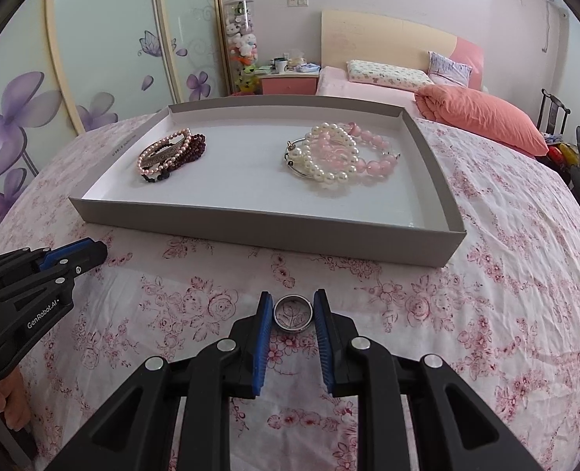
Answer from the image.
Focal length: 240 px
Along the camera's viewing axis, the spot at (157, 65) is 1.019 m out.
Along the camera's viewing axis, the spot at (418, 372) is 0.063 m out.
Along the camera's viewing axis, the spot at (312, 355) is 0.109 m out.
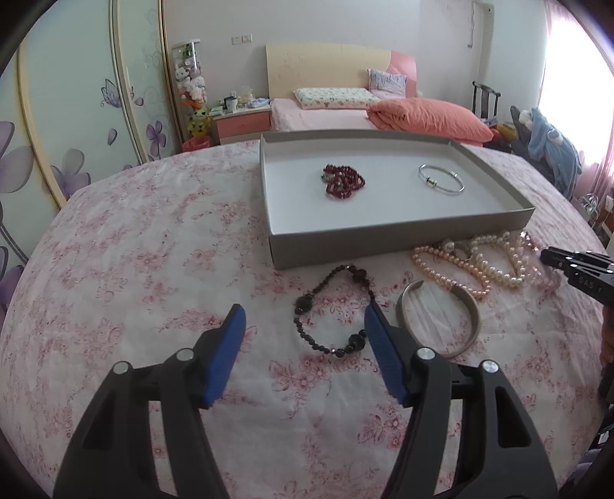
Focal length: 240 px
Along the camera's viewing axis, the grey box @ (384, 234) is 0.165 m out.
Along the camera's viewing axis, the wide silver cuff @ (476, 317) is 0.136 m out.
Along the camera's viewing axis, the spot at (120, 182) is 0.303 m out.
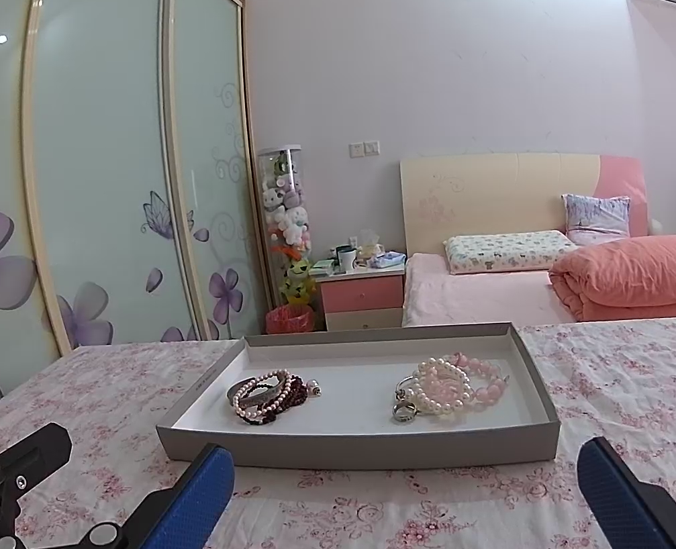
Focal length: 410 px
Along the camera's viewing axis, the silver cuff @ (269, 395) is 0.387 m out.
Along the camera's viewing axis, the shallow grey tray @ (340, 450) is 0.276 m out.
Along the camera's viewing axis, the spot at (611, 278) is 1.046 m out.
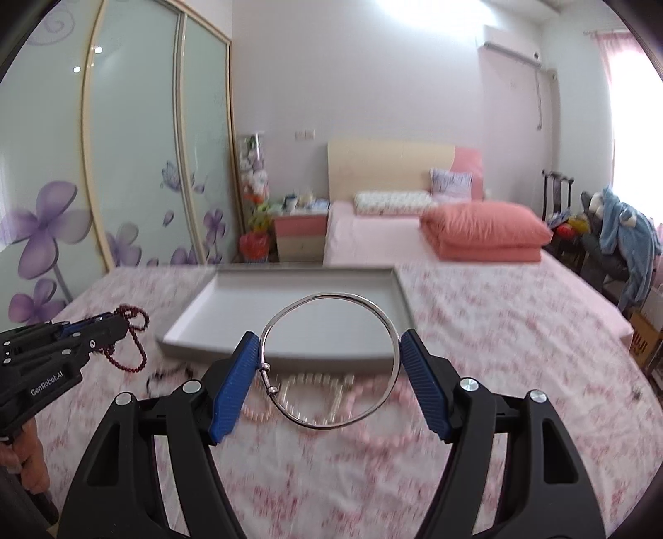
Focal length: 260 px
Along the camera's viewing axis, the pink floral bedspread @ (477, 315) is 0.334 m out.
Along the camera's viewing axis, the spot at (139, 197) is 1.033 m out.
Along the camera's viewing axis, the spot at (461, 393) is 0.066 m out.
